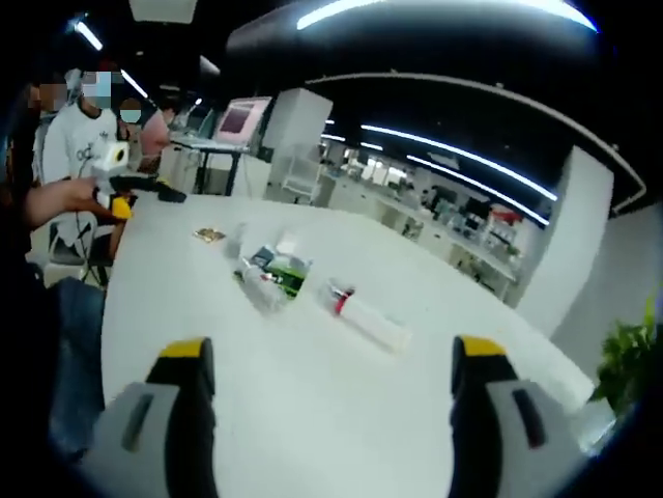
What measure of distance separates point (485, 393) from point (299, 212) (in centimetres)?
84.3

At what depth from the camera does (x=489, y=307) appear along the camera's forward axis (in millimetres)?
627

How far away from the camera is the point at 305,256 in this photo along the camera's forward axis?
51.2 centimetres

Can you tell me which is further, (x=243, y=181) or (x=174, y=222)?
(x=243, y=181)

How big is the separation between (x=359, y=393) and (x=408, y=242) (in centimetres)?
91.6

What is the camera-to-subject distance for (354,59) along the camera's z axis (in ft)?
8.276

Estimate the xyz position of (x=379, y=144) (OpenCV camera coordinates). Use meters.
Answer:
(1.317, -2.682, 5.247)

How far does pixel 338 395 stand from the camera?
0.212 meters

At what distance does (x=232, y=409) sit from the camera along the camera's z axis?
15.3 centimetres

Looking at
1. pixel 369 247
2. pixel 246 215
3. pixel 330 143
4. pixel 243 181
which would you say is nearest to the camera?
pixel 246 215

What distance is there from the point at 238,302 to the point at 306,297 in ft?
0.399

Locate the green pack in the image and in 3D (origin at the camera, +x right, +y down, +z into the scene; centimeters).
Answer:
(282, 278), at (-8.8, 6.0, 39.0)

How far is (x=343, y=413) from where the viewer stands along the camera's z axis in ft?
0.624

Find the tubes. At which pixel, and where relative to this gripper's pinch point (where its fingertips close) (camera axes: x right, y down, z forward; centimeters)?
(257, 287), offset (-12.1, 0.8, 18.3)

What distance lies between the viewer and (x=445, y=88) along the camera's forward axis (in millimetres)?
2226

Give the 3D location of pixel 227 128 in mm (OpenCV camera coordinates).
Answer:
(-495, -566, 853)

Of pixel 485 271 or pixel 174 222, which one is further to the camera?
pixel 485 271

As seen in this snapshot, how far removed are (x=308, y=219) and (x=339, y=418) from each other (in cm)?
69.0

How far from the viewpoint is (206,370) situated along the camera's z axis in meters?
0.076

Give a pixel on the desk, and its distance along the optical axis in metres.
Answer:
(342, 415), 0.188 metres
